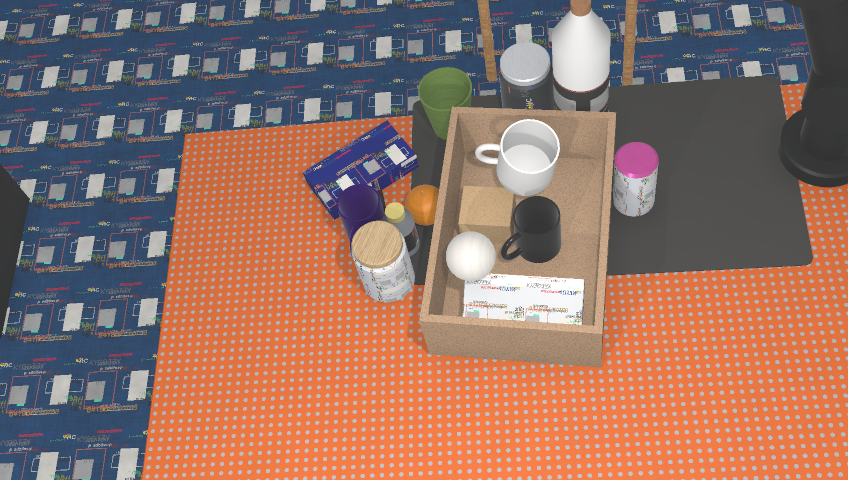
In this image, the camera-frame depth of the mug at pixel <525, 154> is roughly 1.73 metres.
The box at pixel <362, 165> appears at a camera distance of 1.80 metres.
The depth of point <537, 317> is 1.61 metres.
